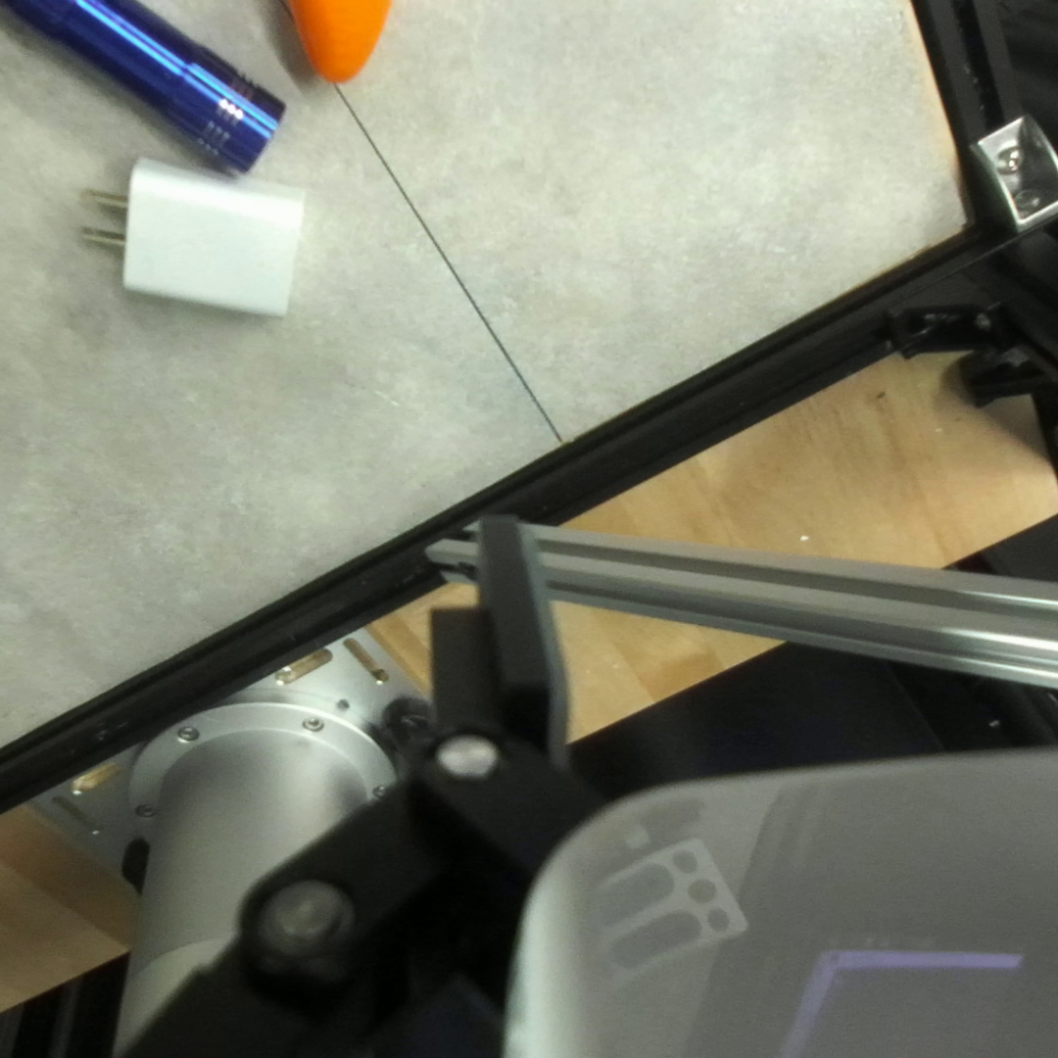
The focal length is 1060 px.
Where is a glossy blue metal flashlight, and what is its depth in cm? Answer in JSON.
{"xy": [226, 112], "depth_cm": 30.9}
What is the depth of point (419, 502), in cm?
41.5
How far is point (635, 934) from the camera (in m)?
0.072
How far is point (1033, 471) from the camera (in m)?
0.430
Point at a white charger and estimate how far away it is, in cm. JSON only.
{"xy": [213, 225], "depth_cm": 32.2}
